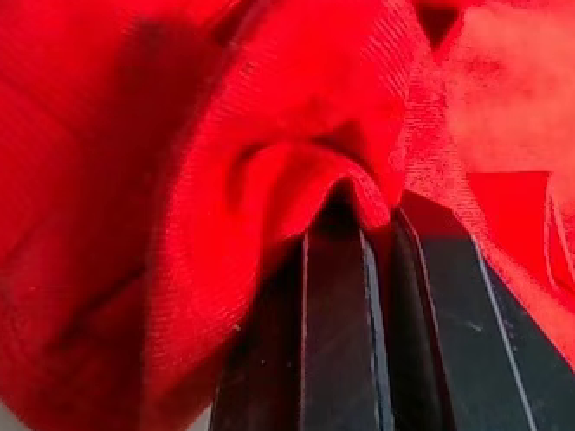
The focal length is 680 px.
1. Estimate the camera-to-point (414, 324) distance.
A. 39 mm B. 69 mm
B.
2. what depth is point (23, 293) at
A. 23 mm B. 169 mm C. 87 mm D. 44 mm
C.
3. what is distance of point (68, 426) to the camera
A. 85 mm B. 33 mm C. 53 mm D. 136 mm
A.
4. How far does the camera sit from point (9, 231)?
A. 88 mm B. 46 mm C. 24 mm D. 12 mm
A.
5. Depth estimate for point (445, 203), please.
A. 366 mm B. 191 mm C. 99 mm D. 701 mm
C.
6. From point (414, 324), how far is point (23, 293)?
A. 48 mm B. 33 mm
A.
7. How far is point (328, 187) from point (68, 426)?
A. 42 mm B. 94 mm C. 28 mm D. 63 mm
A.
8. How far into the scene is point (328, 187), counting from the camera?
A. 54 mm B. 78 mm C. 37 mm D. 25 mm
B.
